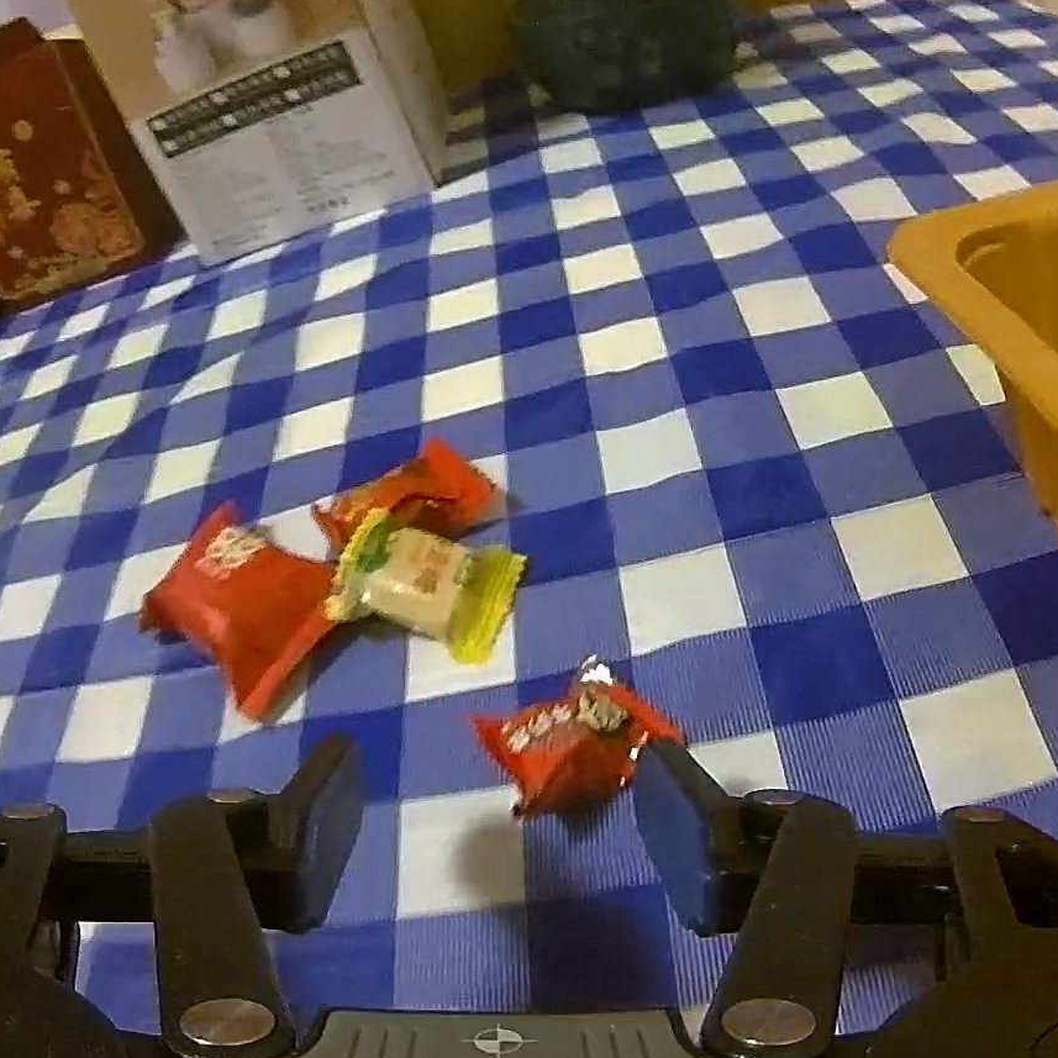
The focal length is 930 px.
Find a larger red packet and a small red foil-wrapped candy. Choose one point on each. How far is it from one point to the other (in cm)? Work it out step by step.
Larger red packet: pixel (240, 601), depth: about 23.3 cm
Small red foil-wrapped candy: pixel (574, 742), depth: about 18.0 cm
Difference in the image plane: about 8.5 cm
Depth difference = 23.3 - 18.0 = 5.3 cm
Straight-line distance = sqrt(difference in the image plane^2 + depth difference^2) = sqrt(8.5^2 + 5.3^2) = 10.0 cm
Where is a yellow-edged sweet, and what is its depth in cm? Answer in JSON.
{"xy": [426, 589], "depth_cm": 22.5}
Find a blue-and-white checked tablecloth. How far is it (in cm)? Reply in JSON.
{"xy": [745, 370], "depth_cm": 26.9}
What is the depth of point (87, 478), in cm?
34.3
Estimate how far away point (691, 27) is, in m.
0.409
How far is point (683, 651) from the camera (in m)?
0.206
